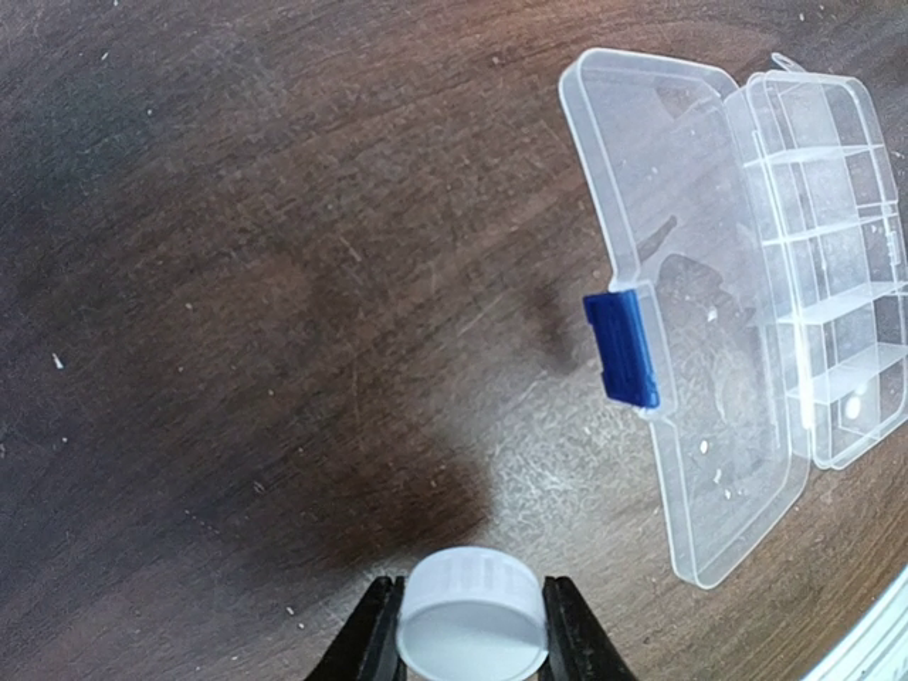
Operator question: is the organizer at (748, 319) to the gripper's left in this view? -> no
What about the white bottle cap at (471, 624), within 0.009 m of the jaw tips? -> no
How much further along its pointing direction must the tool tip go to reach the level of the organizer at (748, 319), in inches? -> 2.3 in
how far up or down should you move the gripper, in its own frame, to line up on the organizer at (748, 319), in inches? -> 1.7 in up
